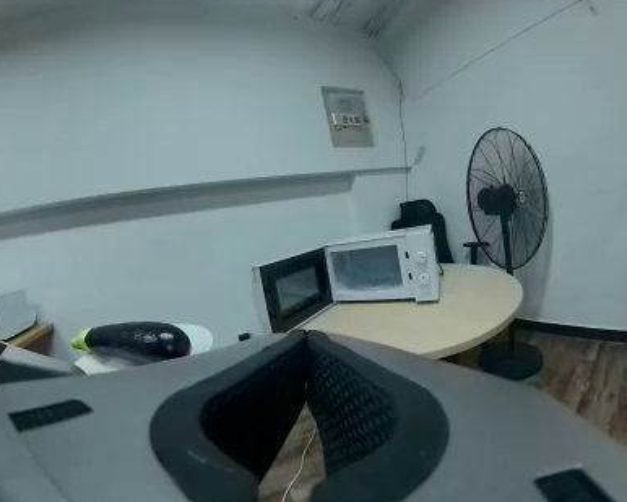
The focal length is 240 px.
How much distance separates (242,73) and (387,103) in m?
1.384

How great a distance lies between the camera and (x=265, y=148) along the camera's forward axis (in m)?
1.596

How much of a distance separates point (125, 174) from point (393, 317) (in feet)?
5.330

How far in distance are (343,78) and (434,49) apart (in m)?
0.888

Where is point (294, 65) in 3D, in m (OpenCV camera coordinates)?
(-0.146, -1.504, 1.657)

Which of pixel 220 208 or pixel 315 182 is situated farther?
pixel 315 182

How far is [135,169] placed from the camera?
4.111 ft

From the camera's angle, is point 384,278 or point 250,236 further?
point 250,236

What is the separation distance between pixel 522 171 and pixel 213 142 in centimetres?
190.5

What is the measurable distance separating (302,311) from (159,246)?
1.136m

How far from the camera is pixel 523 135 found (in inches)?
50.96

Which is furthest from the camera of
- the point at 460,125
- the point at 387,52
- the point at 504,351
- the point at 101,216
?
the point at 387,52

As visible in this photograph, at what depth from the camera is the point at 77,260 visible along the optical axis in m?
1.213

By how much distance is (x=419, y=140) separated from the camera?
2087 mm

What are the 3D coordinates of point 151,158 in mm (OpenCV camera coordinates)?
(-1016, -552, 1289)

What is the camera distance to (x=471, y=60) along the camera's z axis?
139.8 cm

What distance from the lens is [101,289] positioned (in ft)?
4.249

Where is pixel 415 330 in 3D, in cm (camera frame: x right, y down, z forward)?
(29.4, 23.7, 69.2)

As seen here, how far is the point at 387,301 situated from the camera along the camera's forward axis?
97.5 centimetres

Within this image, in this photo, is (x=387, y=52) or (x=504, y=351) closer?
(x=504, y=351)

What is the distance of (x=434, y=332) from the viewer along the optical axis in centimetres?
65.1

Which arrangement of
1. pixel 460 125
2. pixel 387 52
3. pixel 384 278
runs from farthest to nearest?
pixel 387 52
pixel 460 125
pixel 384 278

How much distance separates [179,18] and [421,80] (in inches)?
85.87
